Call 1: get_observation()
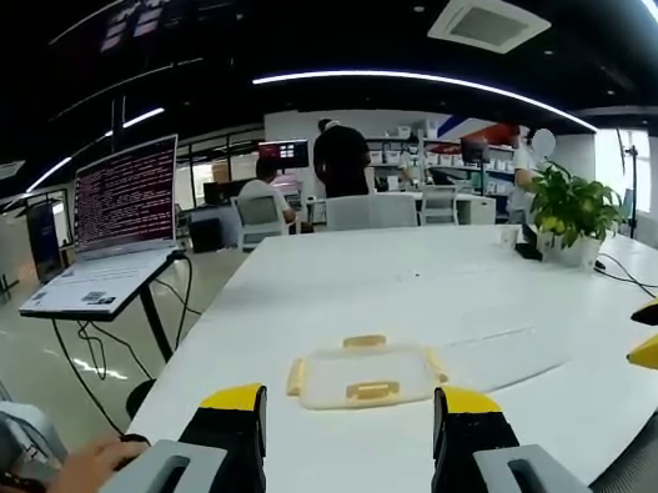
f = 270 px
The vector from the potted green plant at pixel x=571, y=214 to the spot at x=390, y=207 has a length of 83.6 cm.
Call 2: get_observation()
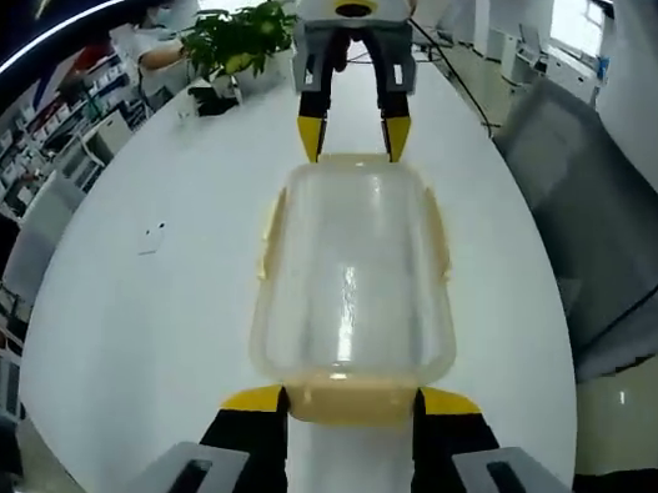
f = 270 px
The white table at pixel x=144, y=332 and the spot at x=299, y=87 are 34.7 cm apart.
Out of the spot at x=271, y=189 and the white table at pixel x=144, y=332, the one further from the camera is the spot at x=271, y=189.
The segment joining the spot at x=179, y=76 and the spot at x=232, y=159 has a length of 115.2 cm.
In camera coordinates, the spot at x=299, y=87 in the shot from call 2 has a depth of 18.5 cm.
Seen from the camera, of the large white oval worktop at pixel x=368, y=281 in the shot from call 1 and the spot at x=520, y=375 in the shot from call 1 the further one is the large white oval worktop at pixel x=368, y=281 in the shot from call 1.
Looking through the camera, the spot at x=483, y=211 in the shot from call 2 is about 30.6 cm away.
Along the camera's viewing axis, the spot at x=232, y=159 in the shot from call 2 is 46.9 cm out.
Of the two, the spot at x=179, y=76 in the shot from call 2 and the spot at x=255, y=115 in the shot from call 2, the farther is the spot at x=179, y=76 in the shot from call 2.
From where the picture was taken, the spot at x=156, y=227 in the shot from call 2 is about 40.0 cm away.
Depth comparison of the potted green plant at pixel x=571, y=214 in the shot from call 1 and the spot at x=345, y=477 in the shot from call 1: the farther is the potted green plant at pixel x=571, y=214 in the shot from call 1.
